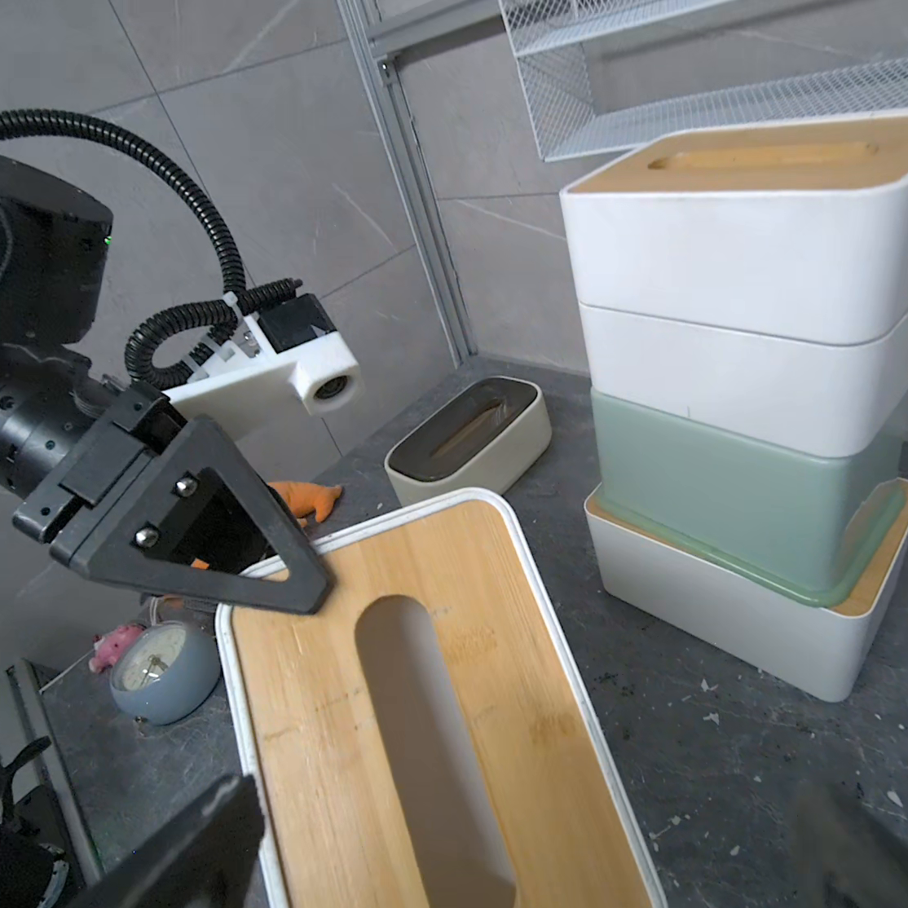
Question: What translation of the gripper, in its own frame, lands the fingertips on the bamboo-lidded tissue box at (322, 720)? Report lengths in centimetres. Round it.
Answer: left 8 / down 7 / forward 8

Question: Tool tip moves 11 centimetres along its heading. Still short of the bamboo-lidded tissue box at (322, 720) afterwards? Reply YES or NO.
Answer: NO

